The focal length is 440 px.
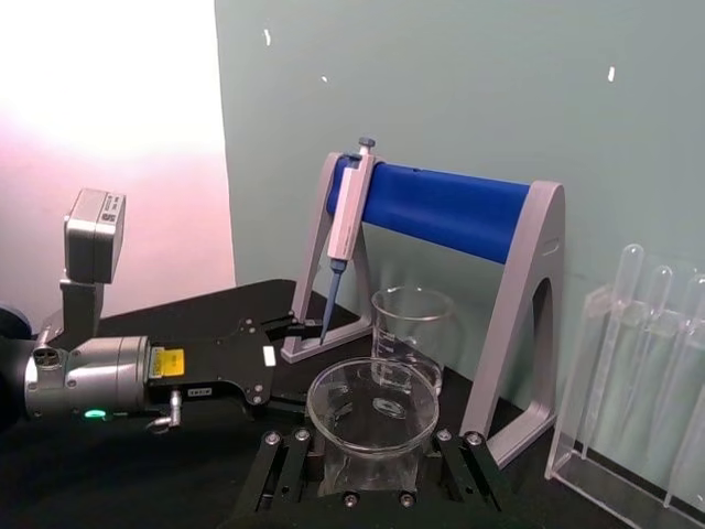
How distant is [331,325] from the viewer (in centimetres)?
69.6

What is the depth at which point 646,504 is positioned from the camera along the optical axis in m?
0.375

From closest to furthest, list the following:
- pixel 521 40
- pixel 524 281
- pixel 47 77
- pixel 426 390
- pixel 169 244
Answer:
pixel 426 390, pixel 524 281, pixel 521 40, pixel 47 77, pixel 169 244

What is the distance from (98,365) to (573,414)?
0.405 m

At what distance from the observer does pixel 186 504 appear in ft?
1.231

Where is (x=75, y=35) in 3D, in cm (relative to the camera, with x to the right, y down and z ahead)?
(-51.3, -42.9, 80.4)

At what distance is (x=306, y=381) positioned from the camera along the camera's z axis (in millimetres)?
547

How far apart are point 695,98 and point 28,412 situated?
54.5 cm

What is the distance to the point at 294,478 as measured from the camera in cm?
12.0

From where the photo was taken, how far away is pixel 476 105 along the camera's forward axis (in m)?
0.479

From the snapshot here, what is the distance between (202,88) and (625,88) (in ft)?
2.797

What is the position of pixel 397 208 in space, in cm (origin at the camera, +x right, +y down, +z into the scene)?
(5.0, -5.9, 46.2)

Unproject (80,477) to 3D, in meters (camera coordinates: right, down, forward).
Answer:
(-0.250, 0.198, 0.400)

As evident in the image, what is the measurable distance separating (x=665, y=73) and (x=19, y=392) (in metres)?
0.541

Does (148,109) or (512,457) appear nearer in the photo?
(512,457)

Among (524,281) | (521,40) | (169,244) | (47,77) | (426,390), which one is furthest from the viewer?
(169,244)

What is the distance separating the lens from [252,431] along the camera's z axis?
0.461 m

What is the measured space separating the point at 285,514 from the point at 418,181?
0.383 metres

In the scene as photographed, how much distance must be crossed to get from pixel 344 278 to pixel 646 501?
491mm

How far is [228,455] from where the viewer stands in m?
0.429

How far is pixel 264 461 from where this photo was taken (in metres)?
0.131

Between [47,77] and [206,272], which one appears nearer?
[47,77]
